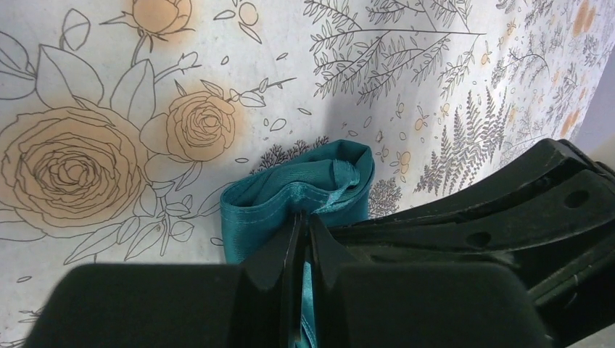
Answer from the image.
Am I, at my fingertips, closer than 1 centimetre to the cloth seen at 319,184?
Answer: no
